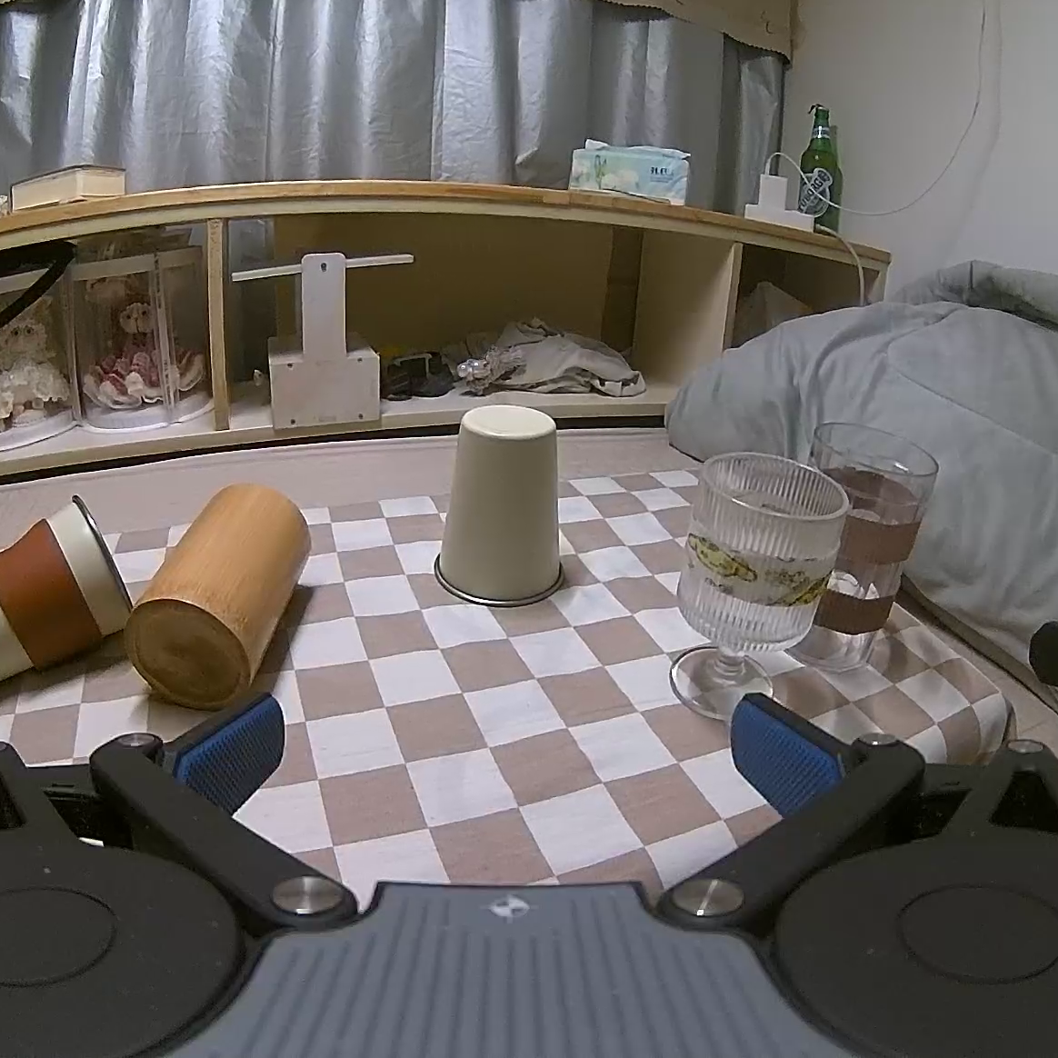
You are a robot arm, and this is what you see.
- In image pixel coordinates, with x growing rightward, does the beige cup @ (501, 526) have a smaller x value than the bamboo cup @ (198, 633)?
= no
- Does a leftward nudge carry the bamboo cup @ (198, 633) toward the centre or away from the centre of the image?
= away from the centre
